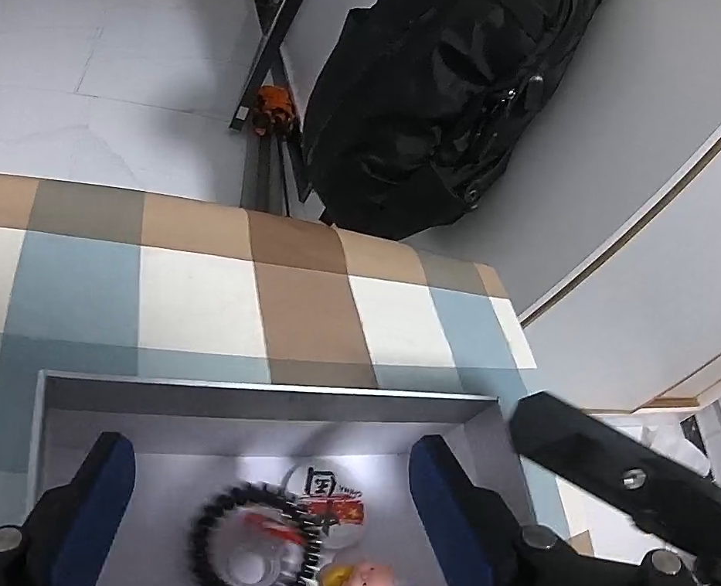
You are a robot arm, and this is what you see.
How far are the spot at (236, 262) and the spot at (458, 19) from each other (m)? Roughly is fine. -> About 0.32 metres apart.
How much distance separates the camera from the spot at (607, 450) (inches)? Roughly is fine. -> 4 inches.
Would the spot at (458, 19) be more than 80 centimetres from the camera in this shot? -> No.
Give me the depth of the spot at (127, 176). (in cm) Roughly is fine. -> About 83 centimetres.
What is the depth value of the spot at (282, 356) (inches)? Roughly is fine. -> It's about 9 inches away.
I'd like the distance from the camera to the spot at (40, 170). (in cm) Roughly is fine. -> Maybe 73 centimetres.
